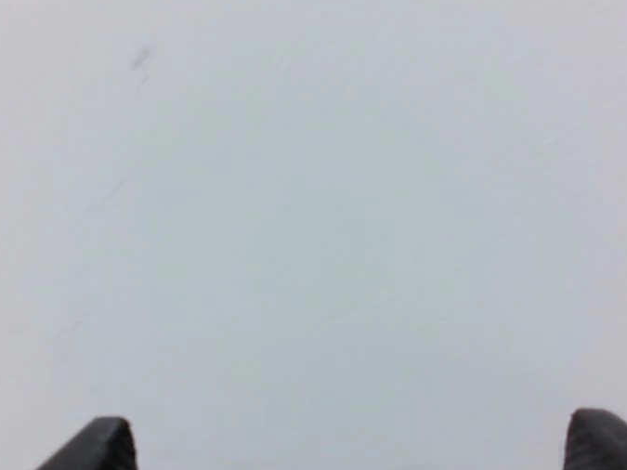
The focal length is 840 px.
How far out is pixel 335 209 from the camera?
0.799ft

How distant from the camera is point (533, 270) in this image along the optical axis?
22.0 cm

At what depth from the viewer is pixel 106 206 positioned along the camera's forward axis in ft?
0.951

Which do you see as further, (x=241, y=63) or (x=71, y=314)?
(x=71, y=314)

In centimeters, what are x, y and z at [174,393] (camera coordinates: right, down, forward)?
(-5.1, 5.8, 30.8)

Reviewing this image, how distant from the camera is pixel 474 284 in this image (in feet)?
0.756

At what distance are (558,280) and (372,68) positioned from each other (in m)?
0.073

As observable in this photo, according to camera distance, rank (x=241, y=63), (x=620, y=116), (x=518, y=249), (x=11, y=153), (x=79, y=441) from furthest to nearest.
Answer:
(x=11, y=153)
(x=241, y=63)
(x=518, y=249)
(x=620, y=116)
(x=79, y=441)

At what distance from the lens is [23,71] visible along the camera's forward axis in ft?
0.940

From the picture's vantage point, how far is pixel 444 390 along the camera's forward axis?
249 mm

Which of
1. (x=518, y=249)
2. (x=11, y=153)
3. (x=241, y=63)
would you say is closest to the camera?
(x=518, y=249)

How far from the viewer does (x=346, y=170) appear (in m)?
0.237

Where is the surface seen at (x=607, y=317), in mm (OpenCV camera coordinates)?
(75, 21, 215)

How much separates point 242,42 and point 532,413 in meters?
0.133

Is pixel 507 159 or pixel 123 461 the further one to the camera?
pixel 507 159

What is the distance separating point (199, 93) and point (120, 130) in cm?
3.7

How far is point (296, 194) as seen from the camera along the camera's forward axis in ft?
0.815

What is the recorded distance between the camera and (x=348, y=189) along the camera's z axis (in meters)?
0.239

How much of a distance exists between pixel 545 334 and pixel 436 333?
0.032 meters

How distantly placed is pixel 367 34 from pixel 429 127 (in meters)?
0.029

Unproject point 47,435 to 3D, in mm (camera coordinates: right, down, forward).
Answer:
(-113, 85, 359)

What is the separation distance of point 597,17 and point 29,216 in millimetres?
213

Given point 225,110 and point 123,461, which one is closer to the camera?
point 123,461
